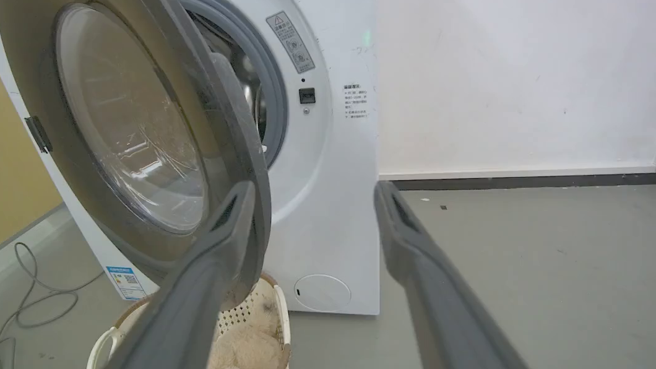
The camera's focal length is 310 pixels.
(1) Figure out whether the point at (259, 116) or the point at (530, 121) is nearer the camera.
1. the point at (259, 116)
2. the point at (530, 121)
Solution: 1.
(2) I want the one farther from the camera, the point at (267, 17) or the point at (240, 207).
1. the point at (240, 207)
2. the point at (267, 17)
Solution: 2.
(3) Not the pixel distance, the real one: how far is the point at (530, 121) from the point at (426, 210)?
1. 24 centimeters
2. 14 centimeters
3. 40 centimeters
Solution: 3.
